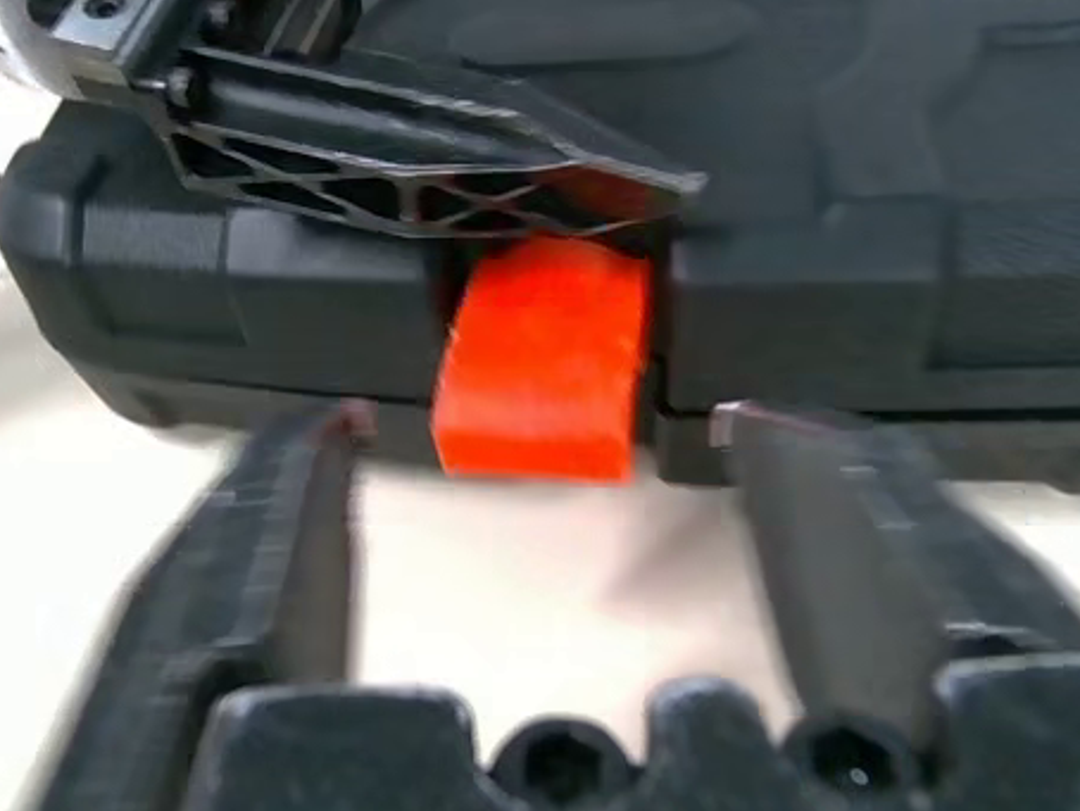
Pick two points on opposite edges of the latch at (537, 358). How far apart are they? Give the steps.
True size: about 3.1 cm
Opposite edges: (443, 351), (645, 368)
Apparent size = sqrt((645 - 443)^2 + (368 - 351)^2) = 203 px
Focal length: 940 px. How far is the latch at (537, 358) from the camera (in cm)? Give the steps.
Distance from the camera = focal length * true size / apparent size = 940 * 3.1 / 203 = 14.4 cm
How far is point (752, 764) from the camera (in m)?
0.055
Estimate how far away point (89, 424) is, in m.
0.216
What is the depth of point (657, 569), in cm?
17.6
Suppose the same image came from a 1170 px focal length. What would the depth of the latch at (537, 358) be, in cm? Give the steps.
Distance from the camera = focal length * true size / apparent size = 1170 * 3.1 / 203 = 17.9 cm
